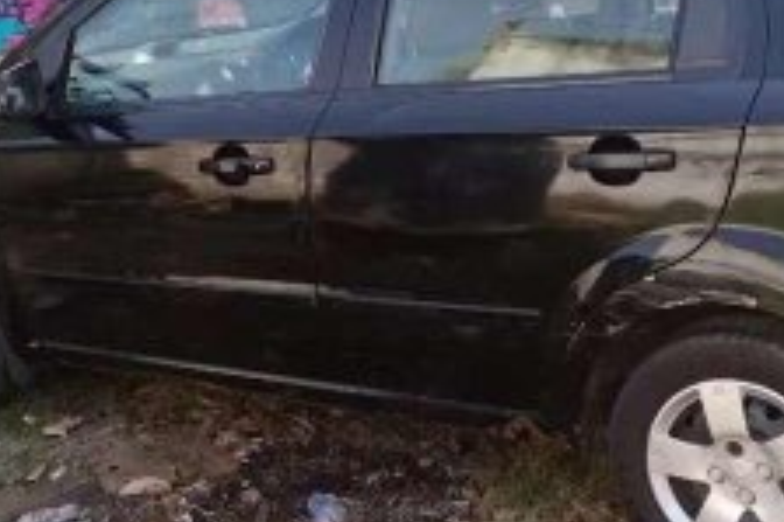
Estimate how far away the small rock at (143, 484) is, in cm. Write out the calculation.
Edges: (117, 488), (171, 485)
Real span ≈ 15.3 cm
Apparent span = √((171 - 117)² + (488 - 485)²) = 54 px
Focal length ≈ 1460 px
Depth = focal length × real span / apparent span = 1460 × 15.3 / 54 = 413.7 cm
